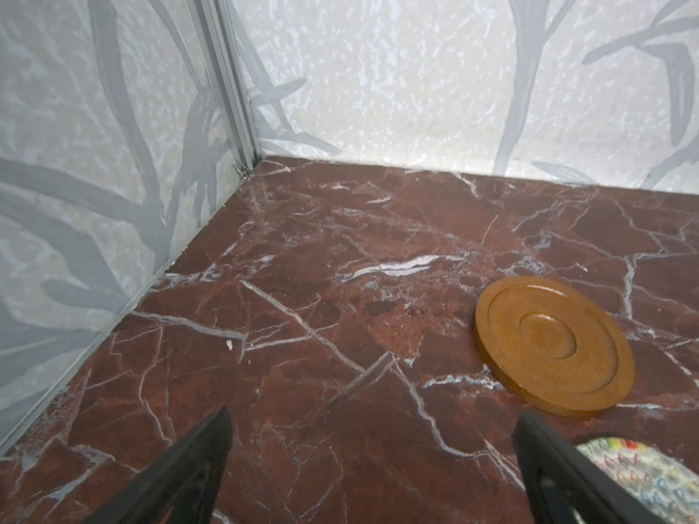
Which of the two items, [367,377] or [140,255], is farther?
[140,255]

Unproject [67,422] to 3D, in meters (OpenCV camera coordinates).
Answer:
(-0.180, 0.096, 0.204)

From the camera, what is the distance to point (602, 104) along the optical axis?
34.6 cm

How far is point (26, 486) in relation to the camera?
18.1 cm

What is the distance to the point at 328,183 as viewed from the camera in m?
0.393

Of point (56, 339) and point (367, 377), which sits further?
point (56, 339)

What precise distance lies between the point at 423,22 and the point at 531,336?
0.349m

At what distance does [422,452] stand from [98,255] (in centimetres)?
32.9

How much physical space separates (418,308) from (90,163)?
1.042 ft

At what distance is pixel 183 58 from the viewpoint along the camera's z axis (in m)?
0.366

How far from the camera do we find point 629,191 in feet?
1.151

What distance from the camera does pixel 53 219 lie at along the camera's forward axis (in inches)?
10.37

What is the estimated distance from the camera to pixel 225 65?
40.1 centimetres

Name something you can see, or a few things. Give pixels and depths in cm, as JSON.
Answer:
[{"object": "cream coaster", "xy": [648, 477], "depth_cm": 15.3}]

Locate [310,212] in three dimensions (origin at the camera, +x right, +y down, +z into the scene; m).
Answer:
(-0.044, -0.054, 0.352)

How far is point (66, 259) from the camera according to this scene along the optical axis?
0.275m

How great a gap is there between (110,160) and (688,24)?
2.003ft

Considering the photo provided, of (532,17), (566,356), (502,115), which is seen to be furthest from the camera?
(502,115)
